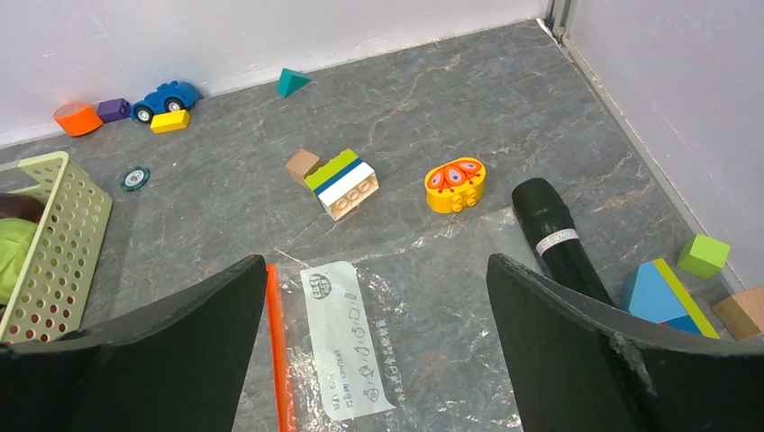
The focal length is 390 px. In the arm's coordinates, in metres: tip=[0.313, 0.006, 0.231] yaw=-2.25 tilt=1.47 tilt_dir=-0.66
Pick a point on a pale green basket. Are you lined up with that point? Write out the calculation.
Pale green basket: at (46, 305)
Going straight down, the gripper lands at: (423, 378)
Error right in the picture ≈ -0.354 m
Error up in the picture ≈ 0.066 m
Picture right, in the arm's axes = (cos(yaw), sin(yaw)) = (cos(-2.25), sin(-2.25)) = (-0.628, -0.778)
Picture up, in the arm's axes = (-sin(yaw), cos(yaw)) = (0.778, -0.628)
Move = error right · picture right + error up · picture up = -0.354 · (-0.628, -0.778) + 0.066 · (0.778, -0.628) = (0.274, 0.234) m
Goal = tip + move = (0.313, 0.006) + (0.274, 0.234) = (0.587, 0.240) m
Length of the move = √(0.274² + 0.234²) = 0.360 m
Lined up (within 0.02 m)? 0.360 ≥ 0.02, so no
